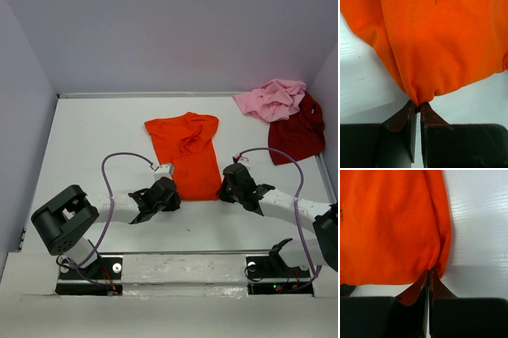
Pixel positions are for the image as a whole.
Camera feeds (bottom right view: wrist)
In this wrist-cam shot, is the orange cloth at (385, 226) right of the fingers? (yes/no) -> no
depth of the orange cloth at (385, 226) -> 149 mm
